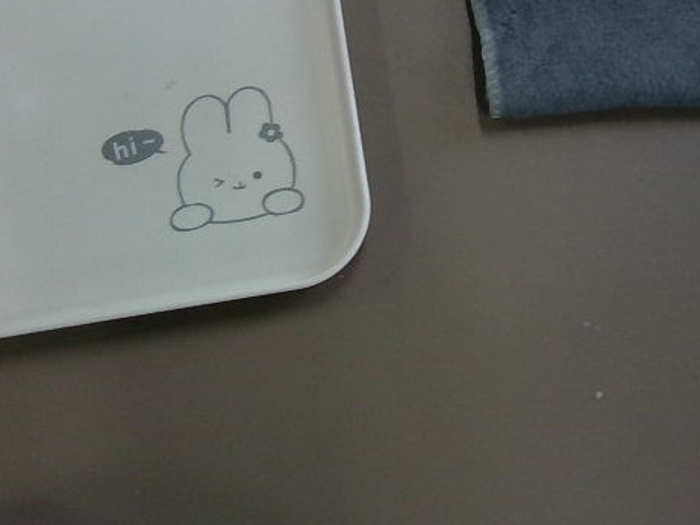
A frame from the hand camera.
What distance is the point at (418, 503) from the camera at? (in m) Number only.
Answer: 0.287
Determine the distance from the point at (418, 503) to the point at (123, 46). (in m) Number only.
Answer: 0.247
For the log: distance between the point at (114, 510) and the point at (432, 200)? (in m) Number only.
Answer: 0.186
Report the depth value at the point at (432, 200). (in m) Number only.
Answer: 0.309
